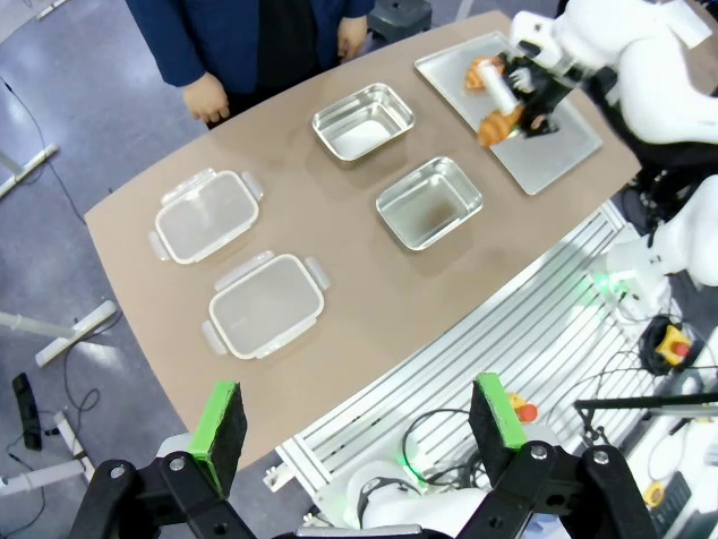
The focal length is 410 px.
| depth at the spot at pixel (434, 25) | 6.9ft |
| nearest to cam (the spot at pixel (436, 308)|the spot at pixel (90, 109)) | The spot at pixel (436, 308) |
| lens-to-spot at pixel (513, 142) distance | 2.8ft |
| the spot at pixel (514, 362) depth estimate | 2.8ft |
